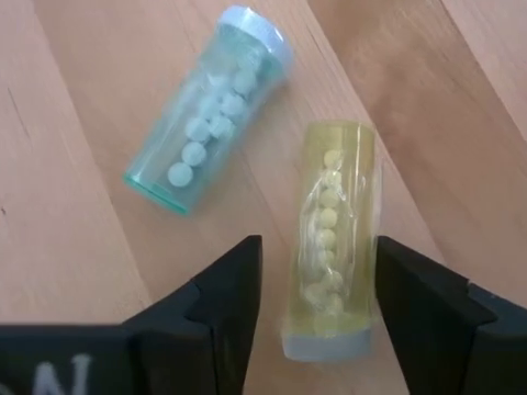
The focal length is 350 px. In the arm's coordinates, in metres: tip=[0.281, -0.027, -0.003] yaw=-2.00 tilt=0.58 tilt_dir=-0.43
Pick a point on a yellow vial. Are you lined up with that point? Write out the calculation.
Yellow vial: pixel (329, 247)
Spot straight below the gripper: (323, 256)
Gap right in the image: about 0.001 m
Gap up in the image: about 0.003 m
Image right, in the arm's axes = (cos(yaw), sin(yaw)) = (cos(-2.00), sin(-2.00)) = (-0.416, -0.909)
Image up, in the arm's axes = (-sin(yaw), cos(yaw)) = (0.909, -0.416)
Move = gap right * image right + gap up * image up = 0.001 * (-0.416, -0.909) + 0.003 * (0.909, -0.416) = (0.002, -0.002) m
New position = tip + move = (0.281, -0.027) + (0.002, -0.002) = (0.283, -0.029) m
Distance to move = sqrt(0.002^2 + (-0.002)^2) = 0.003 m
Lined up (within 0.02 m)? 0.003 < 0.02, so yes
